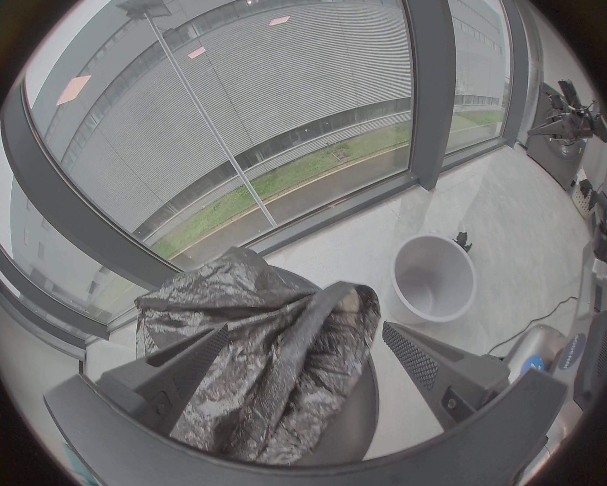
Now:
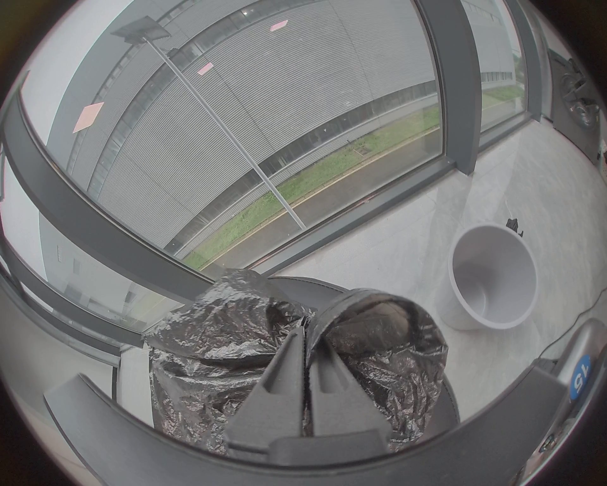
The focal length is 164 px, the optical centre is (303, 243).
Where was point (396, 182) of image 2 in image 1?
[361, 190]
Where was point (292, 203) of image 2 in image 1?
[265, 199]
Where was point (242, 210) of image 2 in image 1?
[217, 204]
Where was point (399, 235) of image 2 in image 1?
[358, 239]
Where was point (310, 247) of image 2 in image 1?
[278, 244]
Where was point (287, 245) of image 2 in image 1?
[256, 240]
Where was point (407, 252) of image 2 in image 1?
[364, 254]
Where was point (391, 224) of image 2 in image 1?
[352, 228]
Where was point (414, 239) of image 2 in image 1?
[372, 243]
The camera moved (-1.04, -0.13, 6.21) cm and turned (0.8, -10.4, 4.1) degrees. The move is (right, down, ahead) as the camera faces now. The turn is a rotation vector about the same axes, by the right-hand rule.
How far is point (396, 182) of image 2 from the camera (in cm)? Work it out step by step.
Same point in image 1: (361, 190)
Lens distortion: too large to triangulate
Estimated depth ≈ 65.7 cm
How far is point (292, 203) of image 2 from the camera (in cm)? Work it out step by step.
Same point in image 1: (265, 199)
Lens distortion: small
With the camera's turn undone = (265, 199) rotated by (-0.8, 10.4, -4.1) degrees = (293, 204)
Disparity in x = 293 - 292 = 1 px, too small to triangulate
Estimated depth ≈ 59.5 cm
